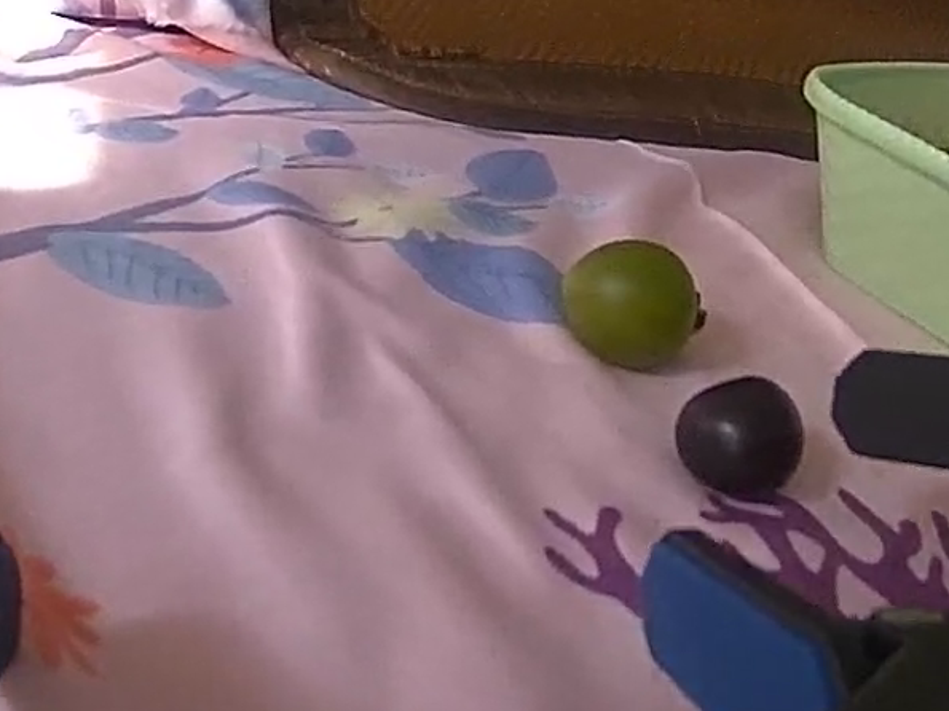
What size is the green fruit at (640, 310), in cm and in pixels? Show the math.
True size ~ 3.0 cm
Edges: (585, 255), (680, 350)
Apparent size = sqrt((680 - 585)**2 + (350 - 255)**2) = 134 px
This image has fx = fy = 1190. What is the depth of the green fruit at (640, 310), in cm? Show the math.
Distance = focal length * true size / apparent size = 1190 * 3.0 / 134 = 26.6 cm
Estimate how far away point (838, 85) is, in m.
0.350
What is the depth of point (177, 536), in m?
0.191
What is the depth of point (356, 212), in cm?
31.0
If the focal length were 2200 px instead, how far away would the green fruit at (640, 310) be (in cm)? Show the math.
Distance = focal length * true size / apparent size = 2200 * 3.0 / 134 = 49.3 cm
